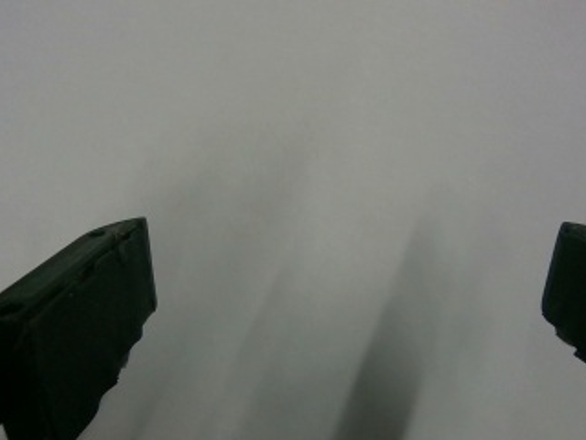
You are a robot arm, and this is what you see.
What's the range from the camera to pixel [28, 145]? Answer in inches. 6.4 inches
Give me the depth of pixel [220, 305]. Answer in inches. 5.5 inches
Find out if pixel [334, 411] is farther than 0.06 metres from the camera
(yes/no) yes
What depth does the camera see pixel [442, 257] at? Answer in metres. 0.149 metres
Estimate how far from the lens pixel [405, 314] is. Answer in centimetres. 14.1 centimetres
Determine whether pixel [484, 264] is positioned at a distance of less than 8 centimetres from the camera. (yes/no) no
